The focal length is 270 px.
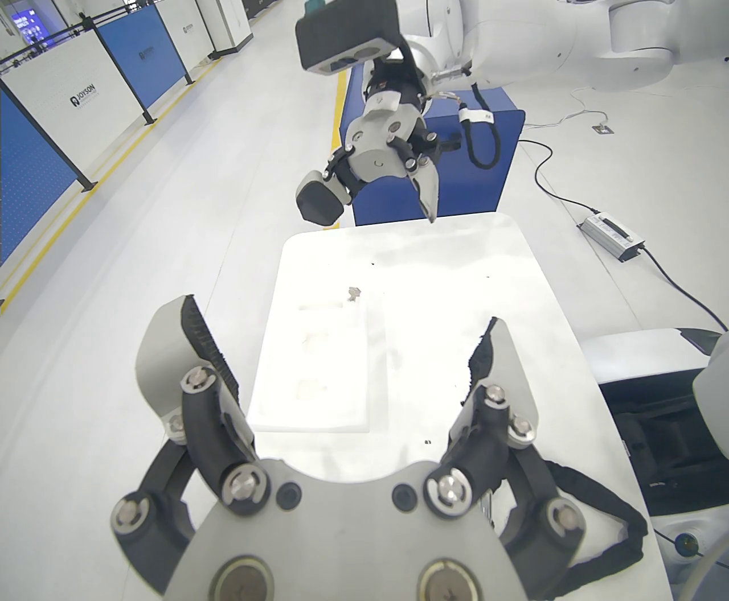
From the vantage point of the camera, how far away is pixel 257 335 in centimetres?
132.1

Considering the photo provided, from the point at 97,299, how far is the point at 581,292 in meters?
2.694

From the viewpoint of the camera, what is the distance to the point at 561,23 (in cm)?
24.8

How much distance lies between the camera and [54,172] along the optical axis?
2244 mm

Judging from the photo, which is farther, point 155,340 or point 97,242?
point 97,242

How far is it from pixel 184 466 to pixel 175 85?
5.990 metres

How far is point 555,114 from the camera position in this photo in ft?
6.799

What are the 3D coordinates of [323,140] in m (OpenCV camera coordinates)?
(-0.212, -1.424, 2.309)

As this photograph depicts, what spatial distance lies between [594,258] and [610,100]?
2008mm

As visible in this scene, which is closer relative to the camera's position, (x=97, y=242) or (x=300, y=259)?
(x=300, y=259)

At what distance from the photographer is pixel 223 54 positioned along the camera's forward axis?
4.777 meters

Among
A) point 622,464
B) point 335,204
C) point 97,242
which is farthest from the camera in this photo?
point 97,242

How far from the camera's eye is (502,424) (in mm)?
76

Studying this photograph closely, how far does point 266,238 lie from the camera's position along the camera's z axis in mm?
1704

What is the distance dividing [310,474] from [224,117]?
3.767 metres

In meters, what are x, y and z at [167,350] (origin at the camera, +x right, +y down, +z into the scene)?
(-0.059, 0.014, 0.087)

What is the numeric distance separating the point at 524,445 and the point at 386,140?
0.244 meters

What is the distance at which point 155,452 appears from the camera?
1074mm

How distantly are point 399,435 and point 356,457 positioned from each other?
3.02 inches

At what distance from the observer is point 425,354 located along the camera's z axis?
0.507m

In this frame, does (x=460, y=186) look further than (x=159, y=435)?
No

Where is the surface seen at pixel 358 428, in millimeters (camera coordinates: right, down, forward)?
(15, 188, 413)

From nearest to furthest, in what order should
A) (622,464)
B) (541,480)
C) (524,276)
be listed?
(541,480), (622,464), (524,276)
